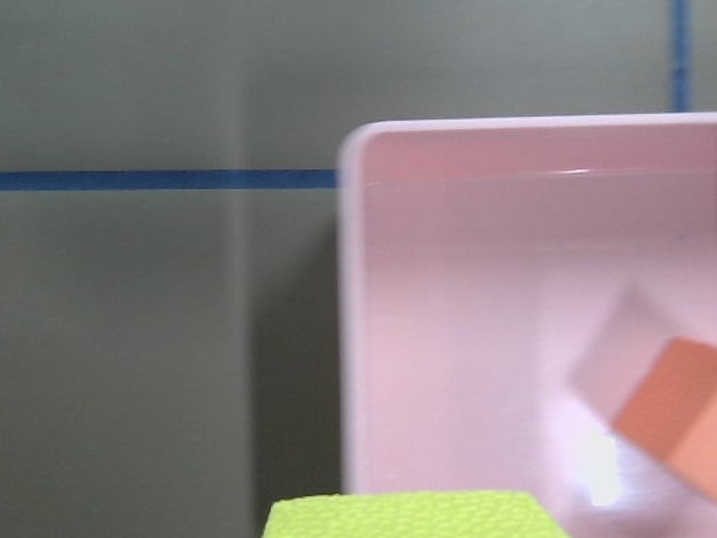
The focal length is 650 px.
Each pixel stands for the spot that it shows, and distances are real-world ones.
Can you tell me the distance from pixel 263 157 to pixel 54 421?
17.9 centimetres

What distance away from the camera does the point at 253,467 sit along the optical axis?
34.9 cm

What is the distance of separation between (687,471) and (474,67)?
0.747 feet

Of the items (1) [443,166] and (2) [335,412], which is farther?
(2) [335,412]

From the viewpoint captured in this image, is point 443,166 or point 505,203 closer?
point 443,166

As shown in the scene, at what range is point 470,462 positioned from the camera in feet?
1.16

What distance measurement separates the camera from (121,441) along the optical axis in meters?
0.35

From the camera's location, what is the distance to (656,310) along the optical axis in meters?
0.35

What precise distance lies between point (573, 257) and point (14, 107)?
308 mm

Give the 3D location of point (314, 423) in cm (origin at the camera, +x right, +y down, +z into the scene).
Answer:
(-2.4, 8.3, 34.9)

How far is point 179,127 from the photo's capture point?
34.5cm

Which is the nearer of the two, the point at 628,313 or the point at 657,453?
the point at 657,453

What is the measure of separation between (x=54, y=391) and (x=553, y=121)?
0.929 feet

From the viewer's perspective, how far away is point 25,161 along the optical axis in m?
0.34

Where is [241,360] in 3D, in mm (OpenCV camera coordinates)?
(-63, 49, 348)

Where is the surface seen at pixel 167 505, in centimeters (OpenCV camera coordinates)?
(-10.3, 12.7, 34.8)

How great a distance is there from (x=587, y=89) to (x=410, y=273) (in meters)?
0.14

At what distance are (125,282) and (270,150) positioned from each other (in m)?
0.10

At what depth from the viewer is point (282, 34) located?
1.134 feet

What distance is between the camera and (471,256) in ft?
1.15

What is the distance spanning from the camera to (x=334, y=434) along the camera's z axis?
35.0 cm
